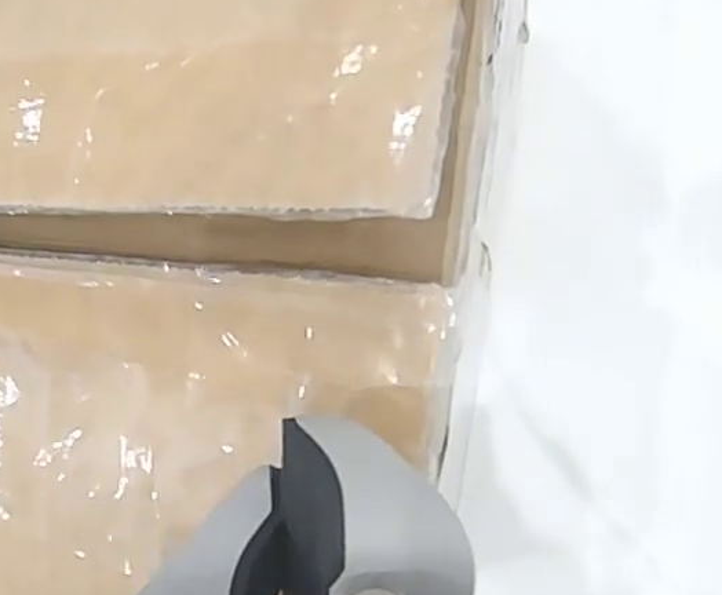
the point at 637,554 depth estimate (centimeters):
28
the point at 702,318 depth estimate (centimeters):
28
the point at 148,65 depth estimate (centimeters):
12
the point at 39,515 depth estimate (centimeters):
14
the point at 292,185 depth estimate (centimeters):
11
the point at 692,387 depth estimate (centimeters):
28
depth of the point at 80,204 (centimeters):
12
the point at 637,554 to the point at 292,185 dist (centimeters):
24
